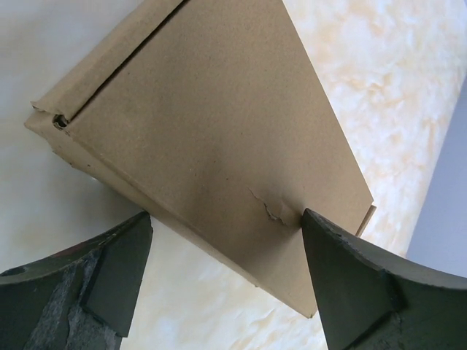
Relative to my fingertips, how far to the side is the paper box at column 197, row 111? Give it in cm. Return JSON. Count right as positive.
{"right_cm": -1}

